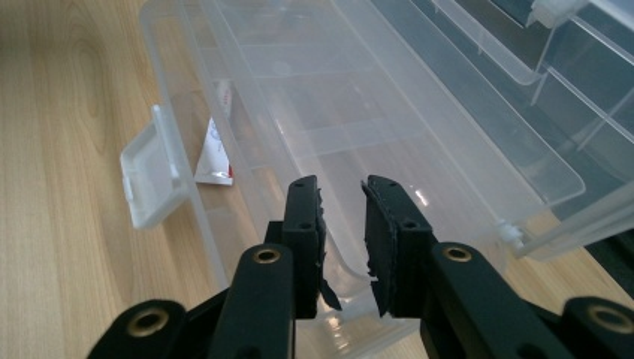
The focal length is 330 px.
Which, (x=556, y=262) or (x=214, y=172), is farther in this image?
(x=556, y=262)

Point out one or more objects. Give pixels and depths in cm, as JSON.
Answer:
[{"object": "small white sachet", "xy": [214, 153], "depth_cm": 31.4}]

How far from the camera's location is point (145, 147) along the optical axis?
229mm

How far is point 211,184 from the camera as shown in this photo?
0.999ft

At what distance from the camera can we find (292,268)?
0.065 metres

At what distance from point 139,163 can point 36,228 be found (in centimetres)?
9.9

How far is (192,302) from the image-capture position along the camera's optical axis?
24.3 centimetres

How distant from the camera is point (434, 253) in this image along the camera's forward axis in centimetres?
6.9

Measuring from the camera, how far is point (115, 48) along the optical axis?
376 mm

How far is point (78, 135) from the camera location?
298 mm

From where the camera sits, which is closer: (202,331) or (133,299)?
(202,331)

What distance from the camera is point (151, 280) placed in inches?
9.61

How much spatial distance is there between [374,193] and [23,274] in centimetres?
26.2

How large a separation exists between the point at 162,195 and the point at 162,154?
0.025 meters

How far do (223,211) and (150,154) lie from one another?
0.088 meters

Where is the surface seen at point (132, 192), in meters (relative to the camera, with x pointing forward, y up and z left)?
(0.223, -0.009, 0.127)

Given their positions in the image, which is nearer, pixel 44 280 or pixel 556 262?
pixel 44 280

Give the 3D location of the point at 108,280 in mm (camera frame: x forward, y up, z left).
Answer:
(236, -74, 152)
